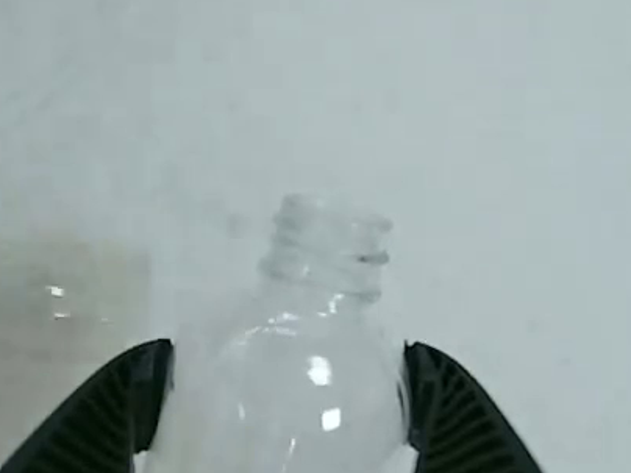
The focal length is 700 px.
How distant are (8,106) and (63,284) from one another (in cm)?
6.3

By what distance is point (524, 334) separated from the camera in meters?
0.25

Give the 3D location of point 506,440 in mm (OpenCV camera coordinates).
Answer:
(27, 29, 100)

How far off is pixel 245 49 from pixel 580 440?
180 millimetres

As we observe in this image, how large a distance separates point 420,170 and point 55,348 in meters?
0.14

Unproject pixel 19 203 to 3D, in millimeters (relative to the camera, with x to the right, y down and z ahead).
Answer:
(-97, -11, 230)

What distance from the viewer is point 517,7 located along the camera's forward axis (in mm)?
280

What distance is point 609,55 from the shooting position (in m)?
0.28

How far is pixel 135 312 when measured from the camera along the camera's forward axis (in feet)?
0.75

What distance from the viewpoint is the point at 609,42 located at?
0.929 feet

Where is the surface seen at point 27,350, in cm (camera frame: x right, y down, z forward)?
(-9.2, 3.6, 21.9)

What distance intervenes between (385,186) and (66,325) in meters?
0.12

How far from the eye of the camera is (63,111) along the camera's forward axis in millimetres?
239

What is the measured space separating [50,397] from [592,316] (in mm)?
188

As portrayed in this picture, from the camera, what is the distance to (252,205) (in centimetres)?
24.3

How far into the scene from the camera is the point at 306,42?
26.1 cm

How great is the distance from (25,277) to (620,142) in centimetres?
21.9

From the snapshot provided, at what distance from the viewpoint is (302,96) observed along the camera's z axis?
0.26 metres
